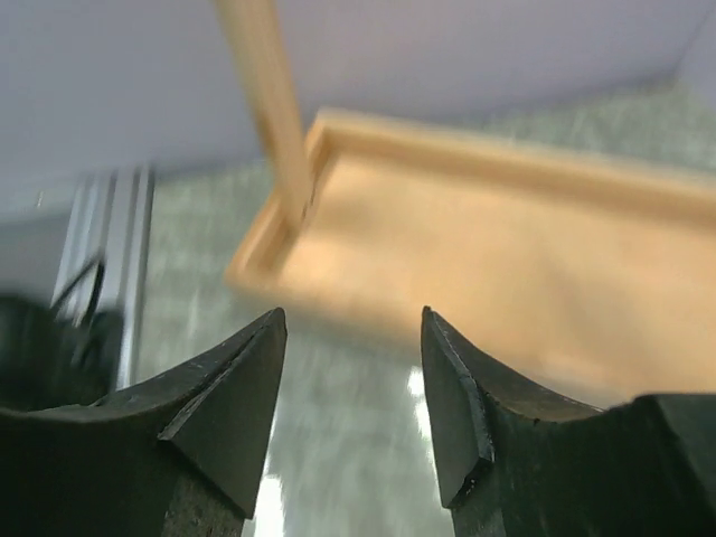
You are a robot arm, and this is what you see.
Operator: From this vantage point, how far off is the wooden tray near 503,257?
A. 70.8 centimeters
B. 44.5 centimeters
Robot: B.
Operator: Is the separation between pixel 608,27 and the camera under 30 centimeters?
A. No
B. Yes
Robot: A.
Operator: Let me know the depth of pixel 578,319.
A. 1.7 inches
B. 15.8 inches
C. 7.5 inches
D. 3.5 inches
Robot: B.
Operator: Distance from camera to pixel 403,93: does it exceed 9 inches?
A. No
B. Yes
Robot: B.
